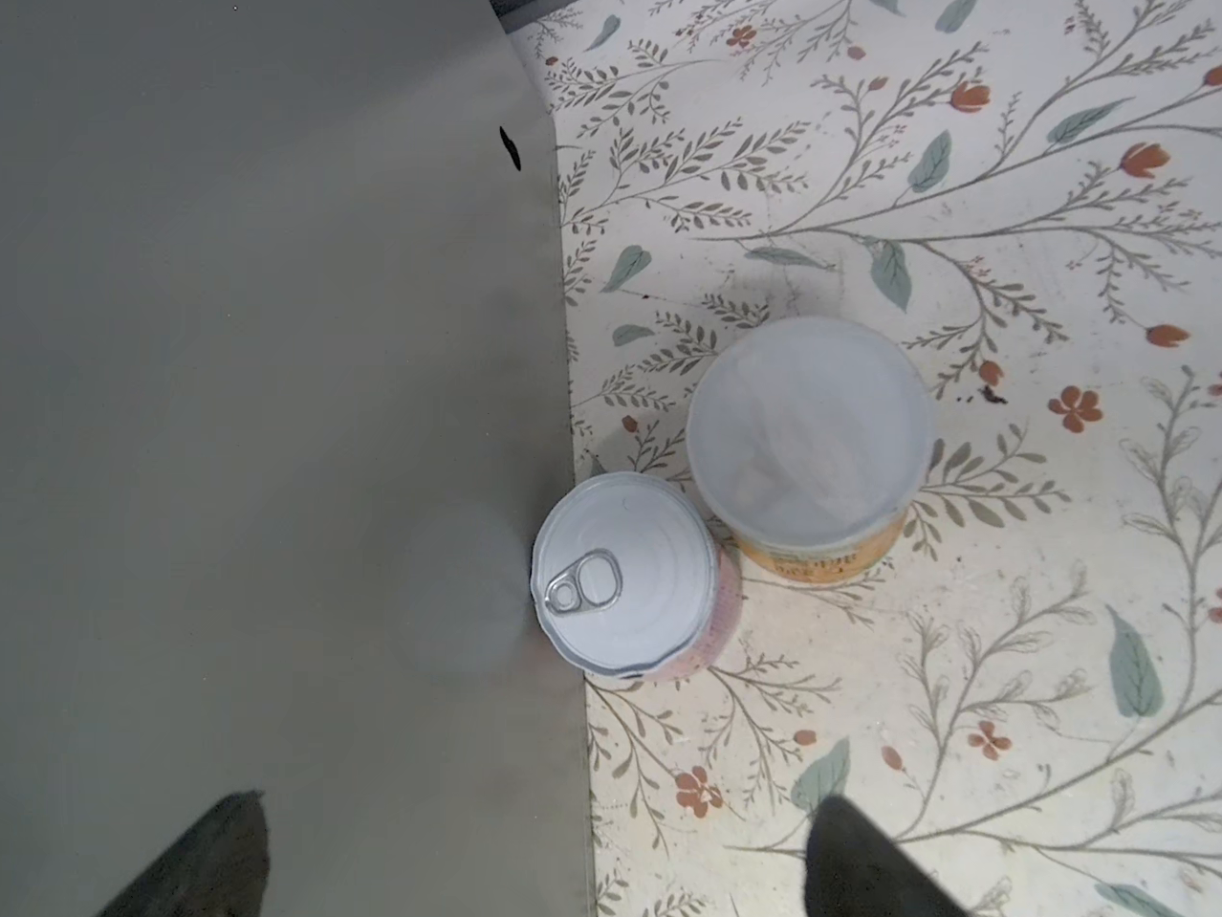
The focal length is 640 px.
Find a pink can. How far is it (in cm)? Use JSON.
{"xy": [630, 580], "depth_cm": 24.7}
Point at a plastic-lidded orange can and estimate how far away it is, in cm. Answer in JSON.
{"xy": [808, 432], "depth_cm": 21.1}
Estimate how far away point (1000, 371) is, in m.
0.267
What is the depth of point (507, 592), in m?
0.249
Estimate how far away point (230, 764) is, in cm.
12.9
